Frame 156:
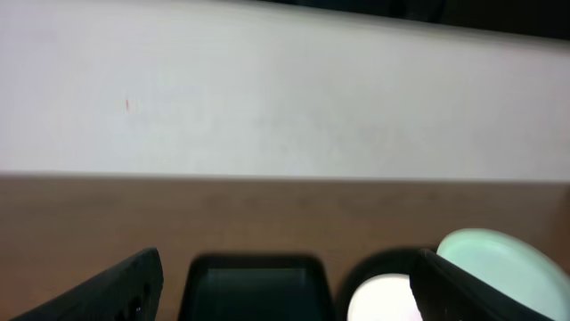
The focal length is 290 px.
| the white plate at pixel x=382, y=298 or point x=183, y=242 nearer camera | The white plate at pixel x=382, y=298 |
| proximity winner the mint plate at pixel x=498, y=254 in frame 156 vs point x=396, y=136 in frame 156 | The mint plate at pixel x=498, y=254 in frame 156 |
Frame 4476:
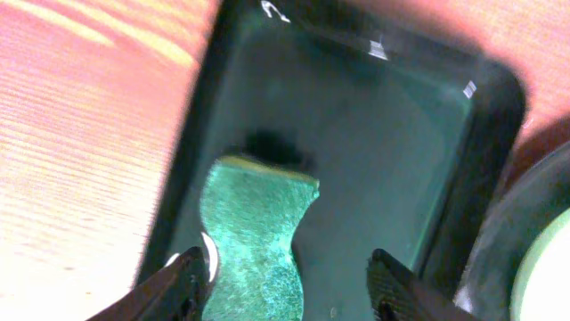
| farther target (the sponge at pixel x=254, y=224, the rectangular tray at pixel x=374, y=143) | The rectangular tray |
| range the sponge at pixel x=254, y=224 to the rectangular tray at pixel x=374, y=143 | 4 inches |
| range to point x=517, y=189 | 8 inches |
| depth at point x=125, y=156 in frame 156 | 25 inches |
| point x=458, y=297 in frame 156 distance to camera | 3 inches |
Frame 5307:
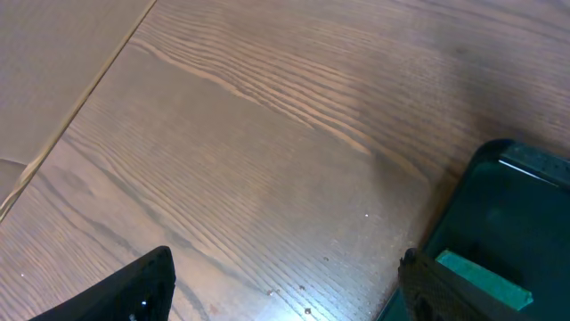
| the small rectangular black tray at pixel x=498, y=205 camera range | 10 inches |
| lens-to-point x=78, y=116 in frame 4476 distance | 7 inches |
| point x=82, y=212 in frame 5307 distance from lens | 16 inches |
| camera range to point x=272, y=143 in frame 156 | 26 inches |
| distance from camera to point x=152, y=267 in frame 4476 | 7 inches |
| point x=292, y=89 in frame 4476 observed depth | 8 inches |
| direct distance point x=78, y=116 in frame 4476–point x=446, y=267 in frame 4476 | 10 inches |
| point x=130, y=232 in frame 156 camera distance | 19 inches |
